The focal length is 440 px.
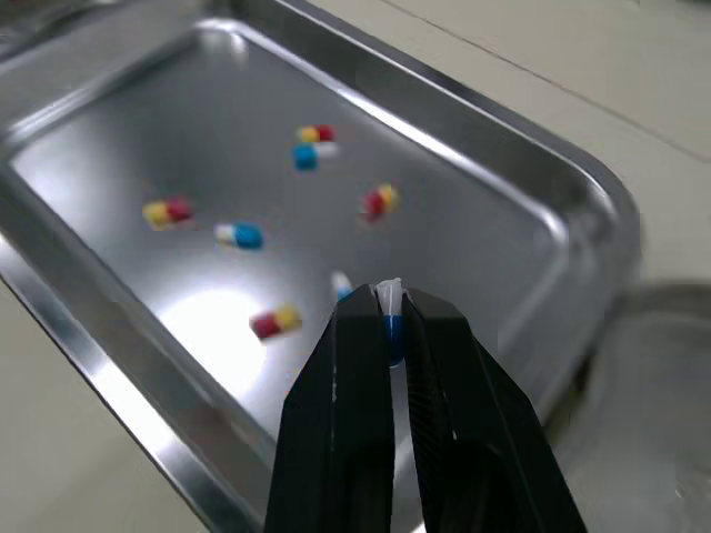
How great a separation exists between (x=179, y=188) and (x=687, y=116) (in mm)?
290

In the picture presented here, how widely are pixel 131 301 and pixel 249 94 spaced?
13.9cm

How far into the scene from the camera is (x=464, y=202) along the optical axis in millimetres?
217

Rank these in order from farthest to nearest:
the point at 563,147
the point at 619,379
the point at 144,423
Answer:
the point at 563,147 > the point at 619,379 > the point at 144,423

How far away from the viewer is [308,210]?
0.22m

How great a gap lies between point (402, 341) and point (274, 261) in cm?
12.1

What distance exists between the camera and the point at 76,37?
237 millimetres

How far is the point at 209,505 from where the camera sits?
0.435ft

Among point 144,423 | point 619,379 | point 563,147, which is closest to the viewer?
point 144,423

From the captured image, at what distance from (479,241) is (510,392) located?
0.15 m

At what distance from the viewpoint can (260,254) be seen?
0.666ft

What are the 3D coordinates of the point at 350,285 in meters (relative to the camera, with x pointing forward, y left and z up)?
(0.195, 0.002, -0.007)

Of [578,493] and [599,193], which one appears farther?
[599,193]

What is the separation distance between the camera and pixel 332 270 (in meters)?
0.20

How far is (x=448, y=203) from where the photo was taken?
21.7 cm

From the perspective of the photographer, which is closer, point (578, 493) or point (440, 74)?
point (578, 493)

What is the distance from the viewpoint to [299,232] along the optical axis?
0.21 m

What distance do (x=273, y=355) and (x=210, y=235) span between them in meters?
0.07

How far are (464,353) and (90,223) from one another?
0.21 m

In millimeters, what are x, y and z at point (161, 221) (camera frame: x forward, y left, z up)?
(212, 95, 23)

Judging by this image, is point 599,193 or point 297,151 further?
point 297,151

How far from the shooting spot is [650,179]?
0.750 ft

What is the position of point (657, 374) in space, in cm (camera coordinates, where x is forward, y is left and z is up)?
(17.6, -12.4, -4.3)
